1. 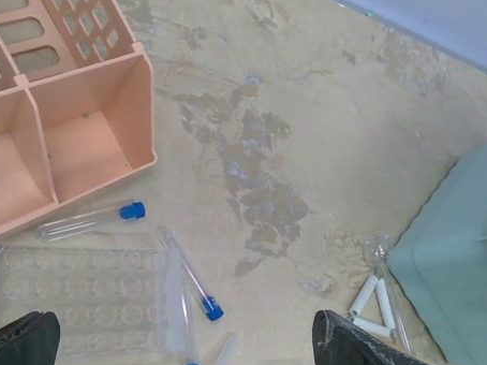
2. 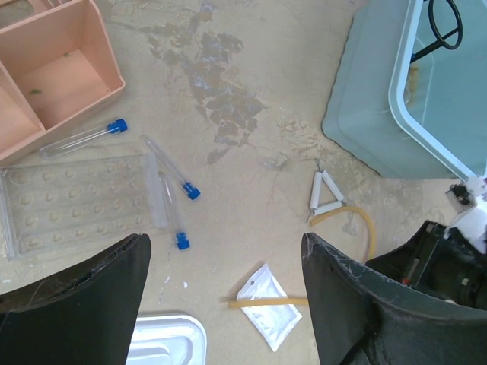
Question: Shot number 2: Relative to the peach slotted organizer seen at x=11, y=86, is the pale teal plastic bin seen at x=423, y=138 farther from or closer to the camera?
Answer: farther

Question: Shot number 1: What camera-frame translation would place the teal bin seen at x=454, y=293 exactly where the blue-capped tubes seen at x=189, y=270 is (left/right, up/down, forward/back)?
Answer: left 263 mm, up 28 mm, back 75 mm

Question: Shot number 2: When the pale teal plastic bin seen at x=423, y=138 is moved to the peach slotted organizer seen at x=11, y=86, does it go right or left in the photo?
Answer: left

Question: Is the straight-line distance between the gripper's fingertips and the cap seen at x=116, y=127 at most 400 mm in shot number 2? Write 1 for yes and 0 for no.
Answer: 1

